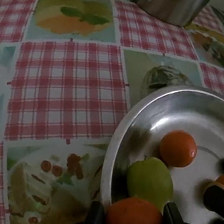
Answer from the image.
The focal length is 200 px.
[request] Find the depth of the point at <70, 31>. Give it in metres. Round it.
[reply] 0.24 metres.
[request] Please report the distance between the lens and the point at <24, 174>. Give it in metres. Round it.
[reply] 0.15 metres.
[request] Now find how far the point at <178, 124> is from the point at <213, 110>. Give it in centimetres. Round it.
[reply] 5 centimetres.
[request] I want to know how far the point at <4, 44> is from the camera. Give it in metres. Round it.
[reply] 0.21 metres.
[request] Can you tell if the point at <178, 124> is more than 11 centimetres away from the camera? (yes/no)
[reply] Yes.
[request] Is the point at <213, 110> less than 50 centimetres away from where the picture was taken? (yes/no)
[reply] Yes.
